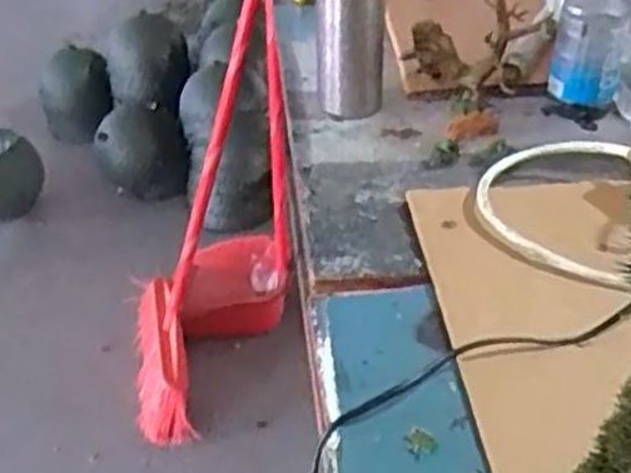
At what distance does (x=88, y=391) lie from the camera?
1624mm

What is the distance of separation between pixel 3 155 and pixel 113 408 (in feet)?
2.957

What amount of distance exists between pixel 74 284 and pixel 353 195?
123.7cm

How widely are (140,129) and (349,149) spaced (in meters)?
1.563

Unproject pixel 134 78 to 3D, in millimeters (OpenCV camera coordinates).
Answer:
(-509, -446, 2436)

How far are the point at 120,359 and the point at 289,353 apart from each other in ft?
1.086

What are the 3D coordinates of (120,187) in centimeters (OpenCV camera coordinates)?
(-51.8, -13.2, 229.2)

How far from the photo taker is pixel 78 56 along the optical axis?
8.998ft

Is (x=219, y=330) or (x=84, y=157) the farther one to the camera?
(x=84, y=157)

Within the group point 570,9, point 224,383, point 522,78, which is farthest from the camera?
point 224,383

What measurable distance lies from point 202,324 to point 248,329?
0.108 meters

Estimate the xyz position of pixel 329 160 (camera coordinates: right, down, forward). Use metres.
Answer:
(0.013, -0.069, 0.798)

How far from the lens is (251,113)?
2.056 m

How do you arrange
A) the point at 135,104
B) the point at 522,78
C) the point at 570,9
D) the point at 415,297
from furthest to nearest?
the point at 135,104 → the point at 522,78 → the point at 570,9 → the point at 415,297

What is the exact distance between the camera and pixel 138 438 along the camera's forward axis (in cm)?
151.0

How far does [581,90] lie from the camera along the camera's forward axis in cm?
82.8

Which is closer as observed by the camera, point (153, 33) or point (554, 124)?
point (554, 124)

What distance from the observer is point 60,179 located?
2.398 m

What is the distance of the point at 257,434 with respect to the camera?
151.5cm

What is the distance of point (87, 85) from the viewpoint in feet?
8.608

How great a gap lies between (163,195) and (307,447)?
3.191ft

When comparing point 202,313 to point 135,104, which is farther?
point 135,104

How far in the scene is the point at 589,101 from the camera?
0.836m
